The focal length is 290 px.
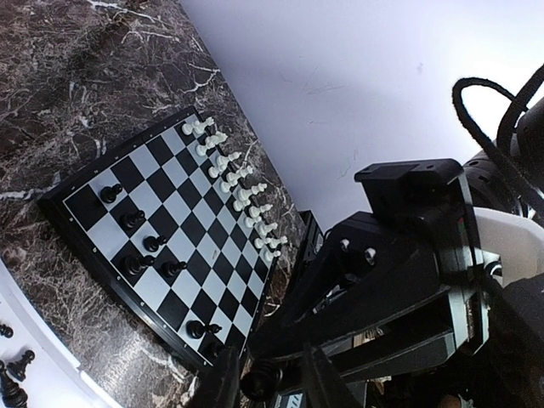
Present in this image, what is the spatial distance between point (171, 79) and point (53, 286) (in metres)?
0.346

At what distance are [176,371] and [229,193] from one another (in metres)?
0.252

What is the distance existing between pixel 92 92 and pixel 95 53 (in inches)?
2.48

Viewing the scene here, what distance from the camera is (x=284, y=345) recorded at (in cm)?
10.3

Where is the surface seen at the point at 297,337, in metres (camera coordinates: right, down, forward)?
(0.012, 0.050, 0.103)

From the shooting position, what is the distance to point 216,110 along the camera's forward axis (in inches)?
19.90

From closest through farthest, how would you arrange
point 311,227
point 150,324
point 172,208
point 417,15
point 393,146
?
point 150,324 → point 172,208 → point 417,15 → point 393,146 → point 311,227

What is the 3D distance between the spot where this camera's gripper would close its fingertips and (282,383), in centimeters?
1.7

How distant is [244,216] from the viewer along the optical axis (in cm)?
43.4

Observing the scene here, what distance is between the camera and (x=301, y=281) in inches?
5.30

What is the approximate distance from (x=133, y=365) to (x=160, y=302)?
0.066 meters

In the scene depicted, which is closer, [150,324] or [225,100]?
[150,324]

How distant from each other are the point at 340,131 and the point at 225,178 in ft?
1.142

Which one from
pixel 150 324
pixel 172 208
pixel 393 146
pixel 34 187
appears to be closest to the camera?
pixel 34 187

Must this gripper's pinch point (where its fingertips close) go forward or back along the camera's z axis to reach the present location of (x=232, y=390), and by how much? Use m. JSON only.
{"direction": "back", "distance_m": 0.027}

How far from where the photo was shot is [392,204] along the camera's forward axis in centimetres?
12.0

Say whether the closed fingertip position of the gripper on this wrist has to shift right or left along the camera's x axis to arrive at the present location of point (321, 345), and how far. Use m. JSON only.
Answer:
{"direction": "right", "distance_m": 0.019}

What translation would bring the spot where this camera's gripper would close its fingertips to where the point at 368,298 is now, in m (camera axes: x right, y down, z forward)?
(0.034, -0.021, 0.003)

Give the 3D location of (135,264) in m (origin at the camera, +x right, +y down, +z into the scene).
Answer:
(-0.114, 0.052, 0.236)

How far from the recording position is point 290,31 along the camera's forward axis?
570 mm

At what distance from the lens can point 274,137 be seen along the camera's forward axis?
27.36 inches

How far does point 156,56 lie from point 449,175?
1.453 feet

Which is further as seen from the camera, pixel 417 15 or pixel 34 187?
pixel 417 15

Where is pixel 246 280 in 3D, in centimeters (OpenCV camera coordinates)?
(-2.5, 10.1, 38.2)

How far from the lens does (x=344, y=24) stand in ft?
1.747

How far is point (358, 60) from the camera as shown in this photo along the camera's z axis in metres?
0.563
